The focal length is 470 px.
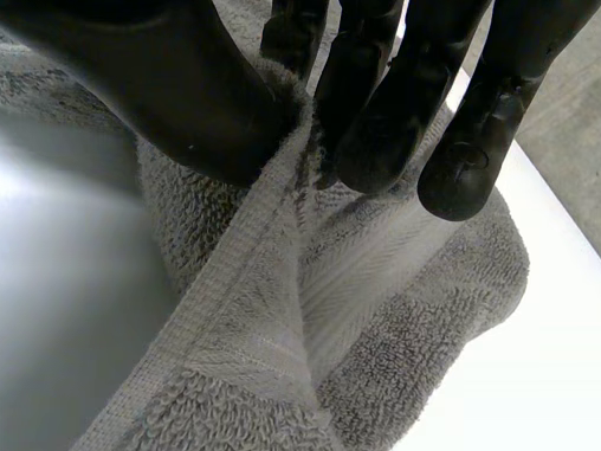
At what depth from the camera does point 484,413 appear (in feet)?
0.908

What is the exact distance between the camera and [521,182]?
0.552 m

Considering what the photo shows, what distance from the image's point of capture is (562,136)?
1.996ft

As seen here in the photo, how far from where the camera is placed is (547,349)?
0.362 m

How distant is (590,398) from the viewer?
362mm

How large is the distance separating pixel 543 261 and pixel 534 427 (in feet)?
0.678

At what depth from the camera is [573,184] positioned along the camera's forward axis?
0.602 metres

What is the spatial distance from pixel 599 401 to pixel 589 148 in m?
0.351

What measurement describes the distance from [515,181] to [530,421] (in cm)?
32.0

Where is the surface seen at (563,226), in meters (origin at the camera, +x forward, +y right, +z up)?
(0.561, 0.322, -0.001)

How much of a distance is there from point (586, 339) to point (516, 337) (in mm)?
127

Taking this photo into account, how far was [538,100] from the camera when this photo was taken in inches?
24.63

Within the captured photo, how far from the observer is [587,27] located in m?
0.581

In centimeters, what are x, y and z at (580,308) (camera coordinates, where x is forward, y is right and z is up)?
(44.8, 27.3, -8.1)

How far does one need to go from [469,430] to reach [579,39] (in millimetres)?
549

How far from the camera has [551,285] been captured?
1.430ft

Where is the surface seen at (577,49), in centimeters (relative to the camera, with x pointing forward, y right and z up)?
(59.0, 35.9, 22.8)
